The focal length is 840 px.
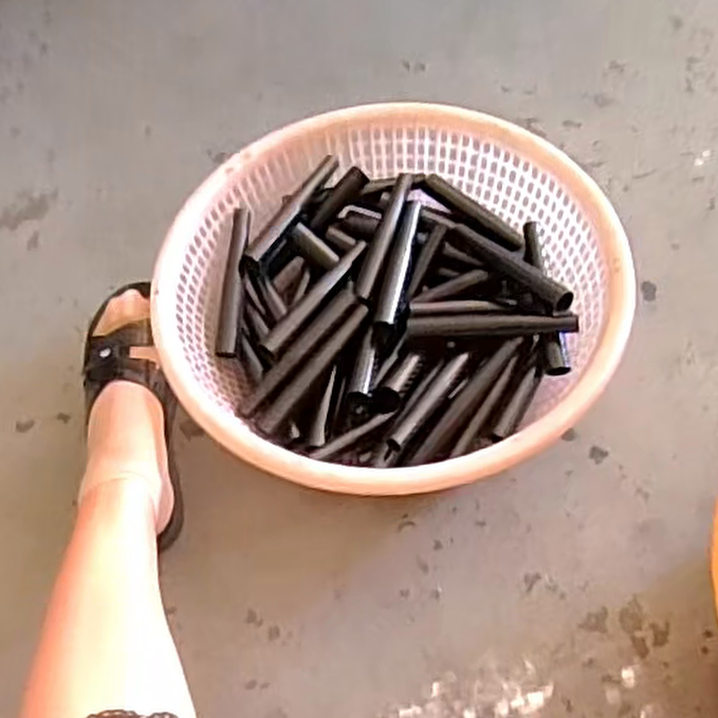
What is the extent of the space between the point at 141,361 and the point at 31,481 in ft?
0.602

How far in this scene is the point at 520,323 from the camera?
751mm

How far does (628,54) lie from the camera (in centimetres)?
102.6

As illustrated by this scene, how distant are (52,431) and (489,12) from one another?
746mm

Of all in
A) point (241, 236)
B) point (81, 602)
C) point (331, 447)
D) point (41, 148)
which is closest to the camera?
point (81, 602)

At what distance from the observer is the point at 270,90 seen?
1.036 m

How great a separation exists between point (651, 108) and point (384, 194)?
36.6cm

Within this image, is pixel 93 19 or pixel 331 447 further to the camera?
pixel 93 19

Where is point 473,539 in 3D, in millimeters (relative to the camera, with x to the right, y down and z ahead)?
(99, 157, 722)

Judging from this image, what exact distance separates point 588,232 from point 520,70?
1.213ft

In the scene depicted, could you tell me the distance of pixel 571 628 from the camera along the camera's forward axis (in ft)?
2.214

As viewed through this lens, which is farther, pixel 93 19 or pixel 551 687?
pixel 93 19

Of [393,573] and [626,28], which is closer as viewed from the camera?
[393,573]

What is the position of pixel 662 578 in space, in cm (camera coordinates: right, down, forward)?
(25.1, 18.2, 68.8)

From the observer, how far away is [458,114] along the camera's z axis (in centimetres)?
82.1

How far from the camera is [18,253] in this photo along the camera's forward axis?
3.055 feet

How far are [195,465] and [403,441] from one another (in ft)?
0.666

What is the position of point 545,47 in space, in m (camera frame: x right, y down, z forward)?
(0.232, -0.389, 1.048)

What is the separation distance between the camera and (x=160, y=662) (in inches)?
21.18

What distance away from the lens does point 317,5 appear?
111.3 centimetres

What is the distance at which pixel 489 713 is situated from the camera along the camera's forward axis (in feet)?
2.077

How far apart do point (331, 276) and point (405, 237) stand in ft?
0.260

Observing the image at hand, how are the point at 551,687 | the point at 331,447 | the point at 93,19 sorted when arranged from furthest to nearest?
the point at 93,19 → the point at 331,447 → the point at 551,687
